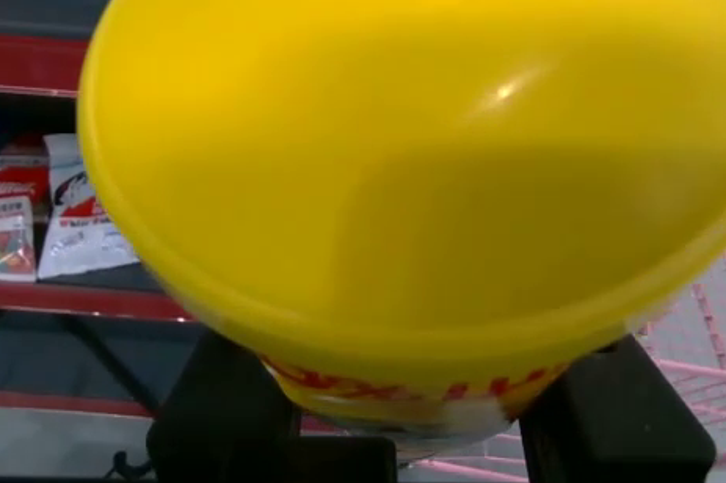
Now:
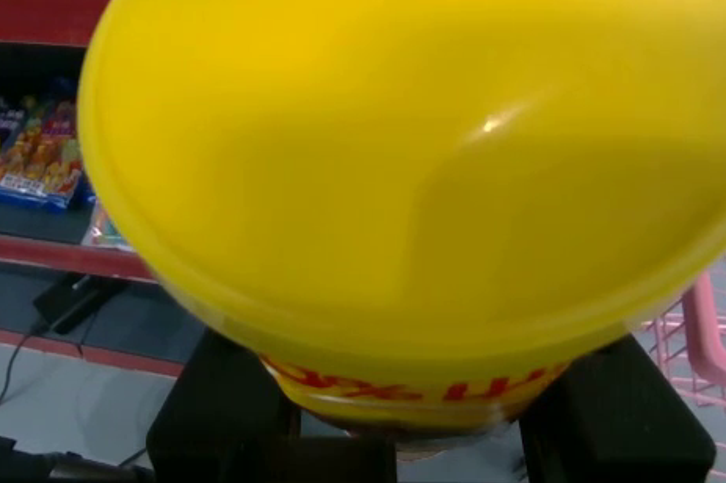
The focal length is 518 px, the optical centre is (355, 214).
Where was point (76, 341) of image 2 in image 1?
out of view
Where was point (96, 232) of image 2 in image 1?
out of view
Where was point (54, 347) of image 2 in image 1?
out of view
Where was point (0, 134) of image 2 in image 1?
out of view
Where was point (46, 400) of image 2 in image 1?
out of view
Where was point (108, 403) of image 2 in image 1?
out of view
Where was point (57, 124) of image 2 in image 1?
out of view
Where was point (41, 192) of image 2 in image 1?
out of view
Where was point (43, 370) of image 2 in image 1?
out of view
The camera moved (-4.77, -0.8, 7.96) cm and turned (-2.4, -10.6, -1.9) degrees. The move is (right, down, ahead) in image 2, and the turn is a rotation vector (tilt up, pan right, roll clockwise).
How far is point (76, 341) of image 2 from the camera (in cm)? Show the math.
Same point in image 1: out of view, so can't triangulate
Estimated depth ≈ 108.4 cm
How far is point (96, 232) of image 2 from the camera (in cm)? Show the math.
Same point in image 1: out of view, so can't triangulate
Estimated depth ≈ 72.1 cm
